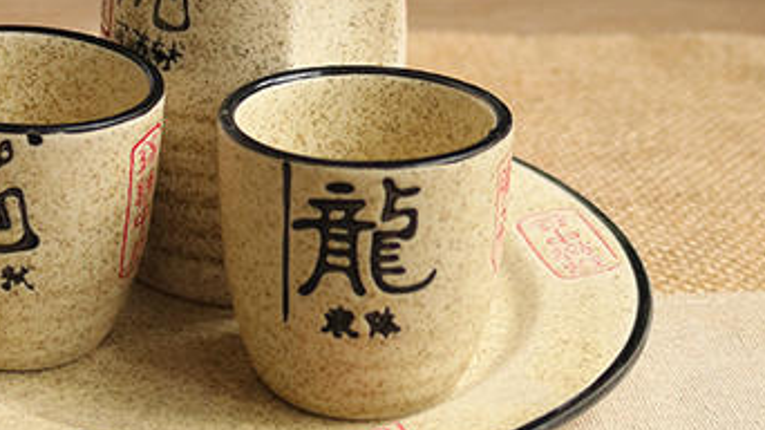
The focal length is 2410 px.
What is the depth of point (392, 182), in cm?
39.6
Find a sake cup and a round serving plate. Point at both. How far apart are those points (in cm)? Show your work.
Sake cup: pixel (363, 234), depth ≈ 39.9 cm
Round serving plate: pixel (209, 381), depth ≈ 43.6 cm
Difference in the image plane ≈ 3.8 cm
Depth difference = 43.6 - 39.9 = 3.7 cm
Distance = √(difference in the image plane² + depth difference²) = √(3.8² + 3.7²) = 5.3 cm
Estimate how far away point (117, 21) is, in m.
0.466
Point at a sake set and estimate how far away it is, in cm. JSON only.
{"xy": [215, 153], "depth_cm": 46.4}
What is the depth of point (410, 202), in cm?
39.8
